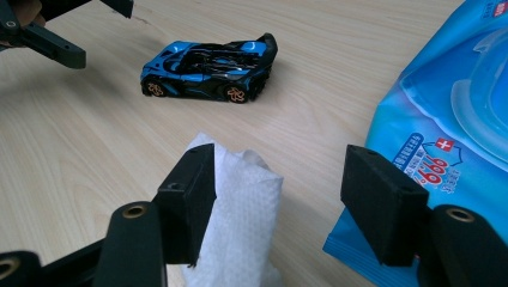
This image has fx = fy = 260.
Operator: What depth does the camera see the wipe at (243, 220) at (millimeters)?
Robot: About 135 mm.
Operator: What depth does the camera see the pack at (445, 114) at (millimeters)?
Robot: About 134 mm.
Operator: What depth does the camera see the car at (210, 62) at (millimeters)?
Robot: About 247 mm.
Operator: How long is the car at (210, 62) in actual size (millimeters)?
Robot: About 134 mm.
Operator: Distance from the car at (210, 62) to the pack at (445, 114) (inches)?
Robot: About 7.5 in.
